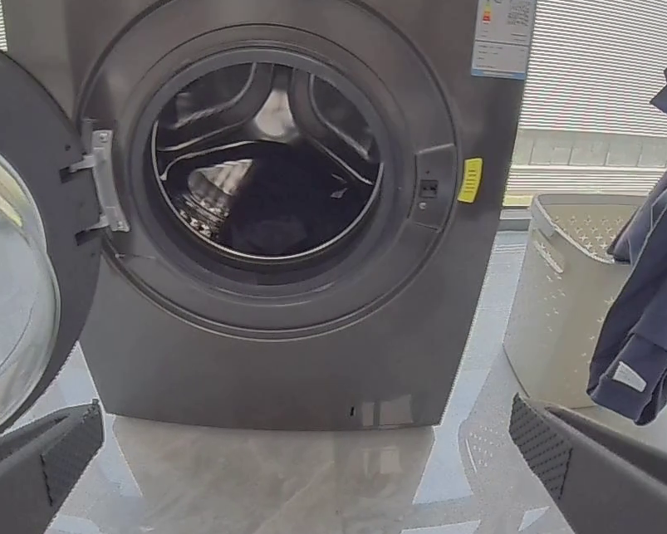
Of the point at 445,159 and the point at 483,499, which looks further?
the point at 483,499

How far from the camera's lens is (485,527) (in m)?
0.604

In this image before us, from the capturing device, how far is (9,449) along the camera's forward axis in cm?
6.9

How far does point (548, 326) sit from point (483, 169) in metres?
0.394

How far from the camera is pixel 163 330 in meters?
0.583

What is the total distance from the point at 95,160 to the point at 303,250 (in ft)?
1.044

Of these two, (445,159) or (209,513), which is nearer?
(445,159)

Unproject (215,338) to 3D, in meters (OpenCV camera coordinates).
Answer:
(-0.163, 0.103, 0.594)

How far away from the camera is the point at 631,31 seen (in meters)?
1.134

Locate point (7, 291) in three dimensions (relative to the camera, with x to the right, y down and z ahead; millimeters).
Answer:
(-283, 32, 321)

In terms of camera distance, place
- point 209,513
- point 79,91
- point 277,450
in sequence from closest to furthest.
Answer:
point 79,91 → point 209,513 → point 277,450

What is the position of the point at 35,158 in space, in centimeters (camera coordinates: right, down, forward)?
(-28.8, -9.7, 35.0)

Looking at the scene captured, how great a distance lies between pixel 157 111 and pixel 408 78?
26.9cm

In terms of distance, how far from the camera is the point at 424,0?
36.4 centimetres

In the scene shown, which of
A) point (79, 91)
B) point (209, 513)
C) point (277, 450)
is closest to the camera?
point (79, 91)

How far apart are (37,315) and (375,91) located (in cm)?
39.5

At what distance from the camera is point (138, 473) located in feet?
2.085

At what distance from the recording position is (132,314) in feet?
1.851

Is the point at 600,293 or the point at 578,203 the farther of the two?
the point at 578,203

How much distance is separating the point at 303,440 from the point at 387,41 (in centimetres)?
63.0

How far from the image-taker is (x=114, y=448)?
2.184 feet

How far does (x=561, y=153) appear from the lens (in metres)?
1.363

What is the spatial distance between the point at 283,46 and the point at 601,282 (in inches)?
22.37
